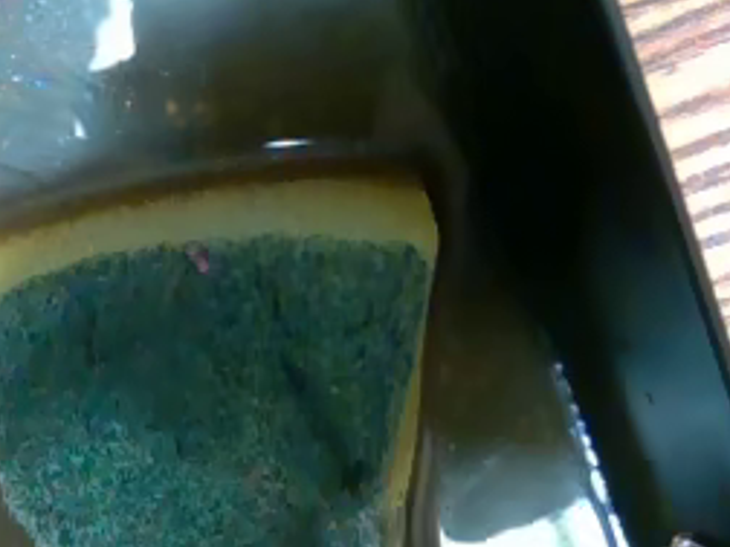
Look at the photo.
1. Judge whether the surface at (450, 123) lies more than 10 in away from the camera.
no
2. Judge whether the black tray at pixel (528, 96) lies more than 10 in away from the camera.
no
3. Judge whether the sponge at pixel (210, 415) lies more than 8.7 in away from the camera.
no
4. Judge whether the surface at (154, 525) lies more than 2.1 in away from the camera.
yes
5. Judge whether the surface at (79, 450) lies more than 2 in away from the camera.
yes
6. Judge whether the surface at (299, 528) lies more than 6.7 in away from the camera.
no
